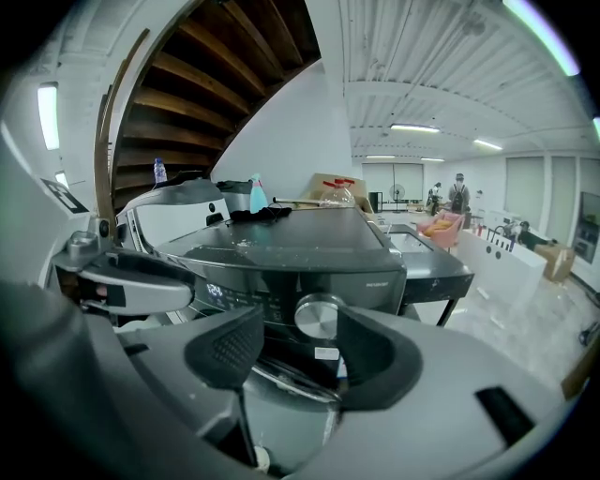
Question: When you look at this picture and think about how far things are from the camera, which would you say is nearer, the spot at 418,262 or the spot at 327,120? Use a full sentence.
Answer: Between the spot at 418,262 and the spot at 327,120, the one closer to the camera is the spot at 418,262.

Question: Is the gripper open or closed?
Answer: open

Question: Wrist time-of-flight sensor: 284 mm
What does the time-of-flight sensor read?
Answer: 284 mm

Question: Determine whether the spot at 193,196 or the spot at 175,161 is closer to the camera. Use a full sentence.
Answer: Of the spot at 193,196 and the spot at 175,161, nearest the camera position is the spot at 193,196.

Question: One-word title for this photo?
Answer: Workshop

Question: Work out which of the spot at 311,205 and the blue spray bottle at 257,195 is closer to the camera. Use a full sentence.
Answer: Between the spot at 311,205 and the blue spray bottle at 257,195, the one closer to the camera is the blue spray bottle at 257,195.

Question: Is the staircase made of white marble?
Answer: No, it's brown wood.

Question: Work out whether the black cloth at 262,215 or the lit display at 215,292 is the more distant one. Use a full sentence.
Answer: Of the black cloth at 262,215 and the lit display at 215,292, the more distant from the viewpoint is the black cloth.

